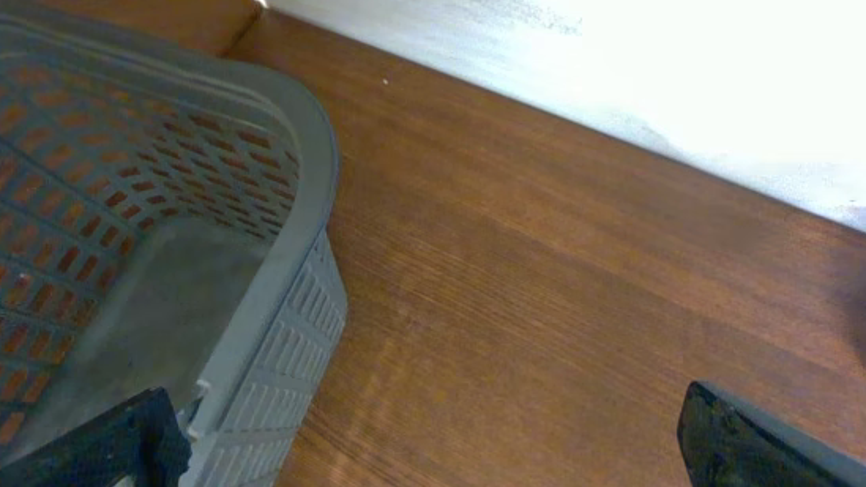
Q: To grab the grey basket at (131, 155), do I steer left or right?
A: Left
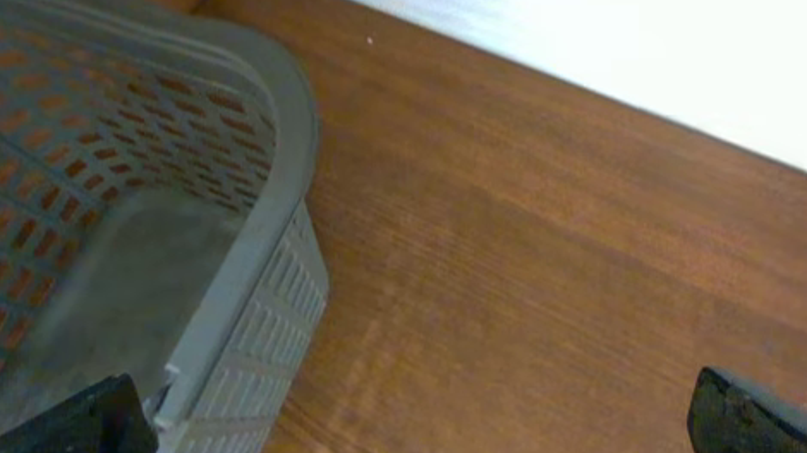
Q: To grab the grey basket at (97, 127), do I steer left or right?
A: Left
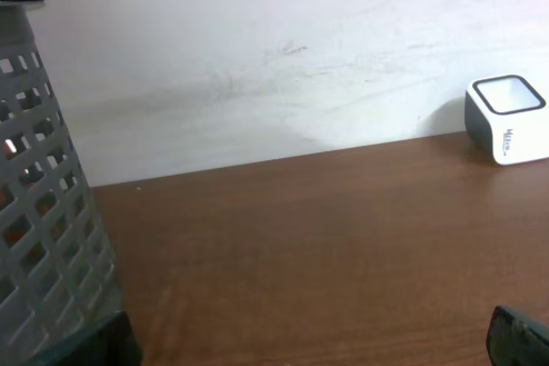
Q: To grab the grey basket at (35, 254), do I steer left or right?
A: Left
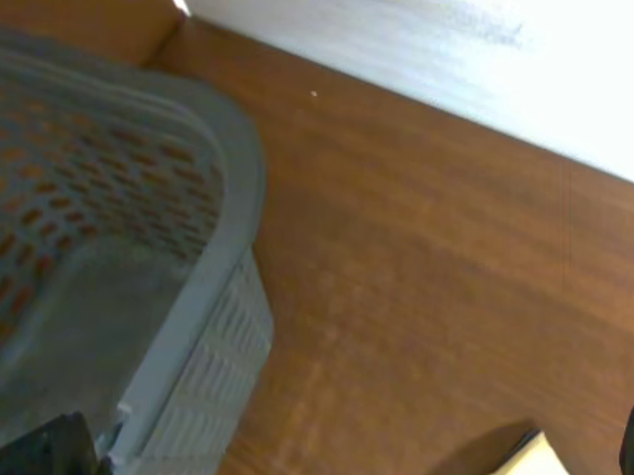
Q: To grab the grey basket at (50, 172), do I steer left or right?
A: Left
